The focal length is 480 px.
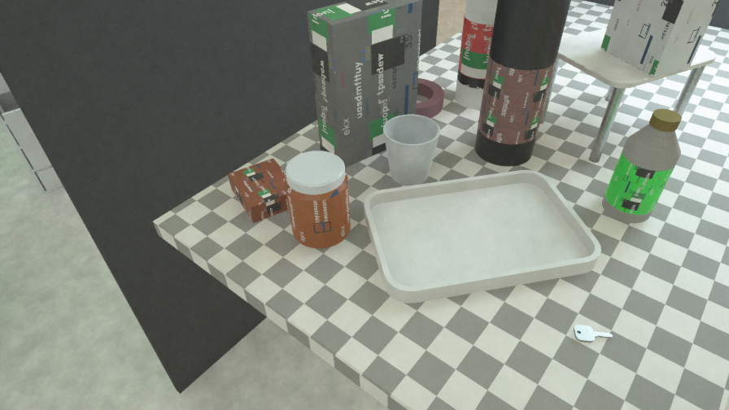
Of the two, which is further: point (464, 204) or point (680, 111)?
point (680, 111)

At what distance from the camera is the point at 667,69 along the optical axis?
651 millimetres

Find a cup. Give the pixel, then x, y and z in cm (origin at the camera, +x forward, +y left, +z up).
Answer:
(411,156), at (65.5, -6.3, 6.5)

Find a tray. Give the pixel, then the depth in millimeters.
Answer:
(475, 235), 617 millimeters

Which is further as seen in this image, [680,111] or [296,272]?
[680,111]

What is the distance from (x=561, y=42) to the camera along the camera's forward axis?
73.9 centimetres

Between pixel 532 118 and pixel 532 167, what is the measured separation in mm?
82

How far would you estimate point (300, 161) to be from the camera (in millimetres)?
574

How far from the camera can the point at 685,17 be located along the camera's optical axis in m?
0.602

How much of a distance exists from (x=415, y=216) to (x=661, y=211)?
0.329 metres

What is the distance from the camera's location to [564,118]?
828 mm

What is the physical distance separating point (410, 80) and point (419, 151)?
132 mm

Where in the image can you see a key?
(588, 333)

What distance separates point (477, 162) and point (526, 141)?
0.248ft

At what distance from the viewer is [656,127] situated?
0.562 m

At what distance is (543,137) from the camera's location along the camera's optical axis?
2.576ft

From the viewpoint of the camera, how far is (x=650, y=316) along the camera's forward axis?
20.64 inches

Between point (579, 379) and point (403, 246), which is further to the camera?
point (403, 246)

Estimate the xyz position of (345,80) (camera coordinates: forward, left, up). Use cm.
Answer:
(64.4, 2.5, 16.6)

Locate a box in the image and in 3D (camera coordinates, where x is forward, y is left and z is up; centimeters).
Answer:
[260,189], at (65.5, 14.0, 2.0)

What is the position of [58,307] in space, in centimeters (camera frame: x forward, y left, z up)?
(154.4, 97.5, -32.5)
